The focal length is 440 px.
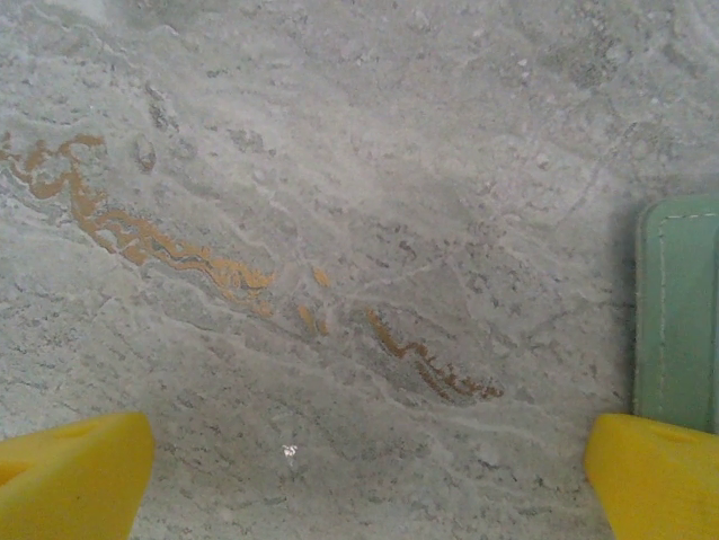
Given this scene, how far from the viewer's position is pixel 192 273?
0.098 m

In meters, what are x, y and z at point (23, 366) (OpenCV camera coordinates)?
(-0.080, 0.023, 0.105)

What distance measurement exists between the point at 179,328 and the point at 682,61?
117mm

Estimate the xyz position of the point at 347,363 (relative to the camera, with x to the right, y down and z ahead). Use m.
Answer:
(-0.003, 0.020, 0.096)

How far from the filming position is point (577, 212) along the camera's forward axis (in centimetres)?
8.8

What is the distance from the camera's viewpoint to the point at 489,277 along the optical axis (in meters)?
0.091

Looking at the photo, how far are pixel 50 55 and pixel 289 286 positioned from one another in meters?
0.074

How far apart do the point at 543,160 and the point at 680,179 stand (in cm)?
2.7

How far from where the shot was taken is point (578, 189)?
88mm

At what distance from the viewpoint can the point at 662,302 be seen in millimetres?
79

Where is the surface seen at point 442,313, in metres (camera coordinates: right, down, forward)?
(0.017, 0.009, 0.093)

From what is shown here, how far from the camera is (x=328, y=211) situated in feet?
0.308

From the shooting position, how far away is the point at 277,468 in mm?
100

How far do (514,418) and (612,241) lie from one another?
42 millimetres

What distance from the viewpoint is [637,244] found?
0.081 meters

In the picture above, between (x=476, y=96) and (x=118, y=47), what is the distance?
7.8 cm

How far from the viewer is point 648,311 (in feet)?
0.262

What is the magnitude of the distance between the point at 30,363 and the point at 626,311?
5.27 inches
